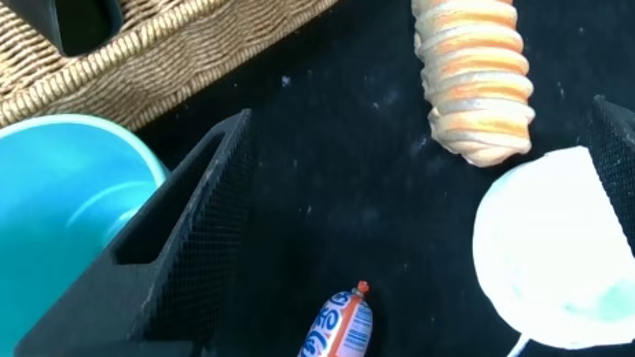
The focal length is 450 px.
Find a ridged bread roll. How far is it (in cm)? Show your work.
Pixel: (469, 41)
Edge pixels: (423, 61), (521, 42)
Apparent size = sqrt((521 - 423)^2 + (61 - 42)^2) = 100 px
Actual size: about 5.8 cm
Distance from the camera = focal length * actual size / apparent size = 450 * 5.8 / 100 = 26.1 cm
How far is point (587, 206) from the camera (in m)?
0.253
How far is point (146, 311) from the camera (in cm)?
6.7
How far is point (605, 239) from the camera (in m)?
0.248
